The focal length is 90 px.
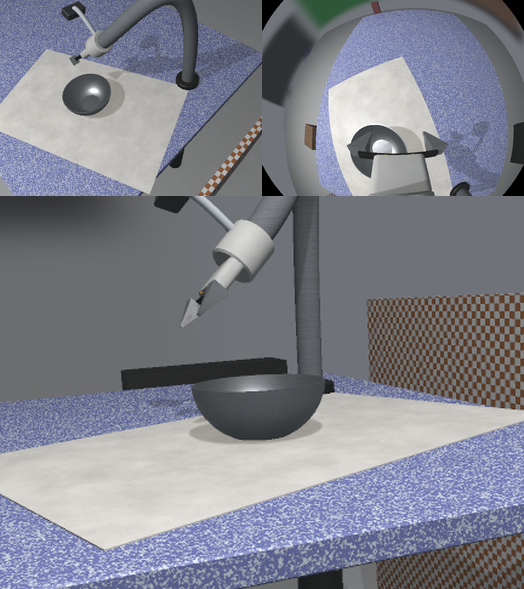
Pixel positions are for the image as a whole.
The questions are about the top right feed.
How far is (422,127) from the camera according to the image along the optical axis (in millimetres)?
288

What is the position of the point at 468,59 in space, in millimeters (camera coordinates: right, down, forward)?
(403, -206, 340)

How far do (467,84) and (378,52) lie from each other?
18.14 inches

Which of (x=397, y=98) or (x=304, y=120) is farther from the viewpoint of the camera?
(x=304, y=120)

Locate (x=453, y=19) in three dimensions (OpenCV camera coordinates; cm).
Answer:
(58.0, -75.7, 49.8)

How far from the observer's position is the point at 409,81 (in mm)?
351

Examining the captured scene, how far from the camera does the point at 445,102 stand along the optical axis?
0.30 meters

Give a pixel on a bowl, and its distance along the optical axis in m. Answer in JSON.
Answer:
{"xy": [378, 144], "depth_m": 0.289}

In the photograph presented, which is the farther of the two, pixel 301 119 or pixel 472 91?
pixel 301 119

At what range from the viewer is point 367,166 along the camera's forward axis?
24.0cm

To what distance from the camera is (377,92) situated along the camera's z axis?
360 mm

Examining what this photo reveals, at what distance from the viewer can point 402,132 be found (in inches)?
11.62

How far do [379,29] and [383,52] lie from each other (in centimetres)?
28.3

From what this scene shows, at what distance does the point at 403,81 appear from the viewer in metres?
0.36

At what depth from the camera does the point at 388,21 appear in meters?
0.57

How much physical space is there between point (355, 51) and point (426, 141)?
58.1 cm

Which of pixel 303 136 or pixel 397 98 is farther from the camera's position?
pixel 303 136

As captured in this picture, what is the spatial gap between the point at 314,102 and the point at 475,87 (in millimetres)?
2550
